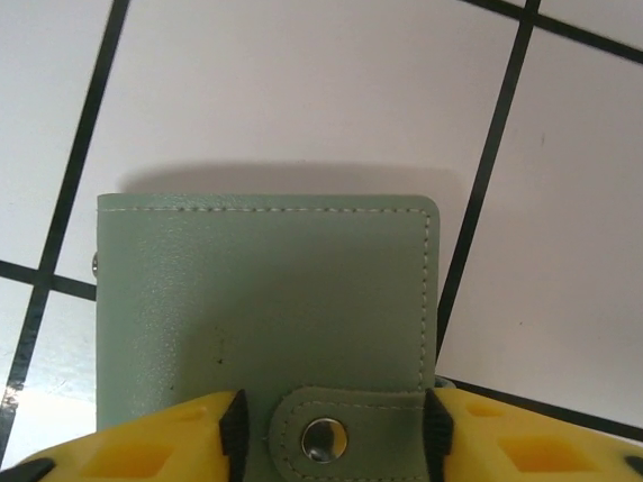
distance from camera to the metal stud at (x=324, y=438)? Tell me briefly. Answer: About 9 cm from the camera.
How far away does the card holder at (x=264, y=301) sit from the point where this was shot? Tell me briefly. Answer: Looks like 10 cm.
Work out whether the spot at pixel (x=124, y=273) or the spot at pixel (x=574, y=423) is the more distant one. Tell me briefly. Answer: It would be the spot at pixel (x=574, y=423).
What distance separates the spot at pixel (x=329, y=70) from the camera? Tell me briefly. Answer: 11 cm or so.
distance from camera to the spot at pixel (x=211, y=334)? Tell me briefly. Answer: 10 cm.
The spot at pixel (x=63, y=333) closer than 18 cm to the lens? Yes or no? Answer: yes
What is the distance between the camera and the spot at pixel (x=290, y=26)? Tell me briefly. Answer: Maybe 11 cm.
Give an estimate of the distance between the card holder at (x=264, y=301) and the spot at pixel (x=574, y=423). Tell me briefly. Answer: 9 cm or so.
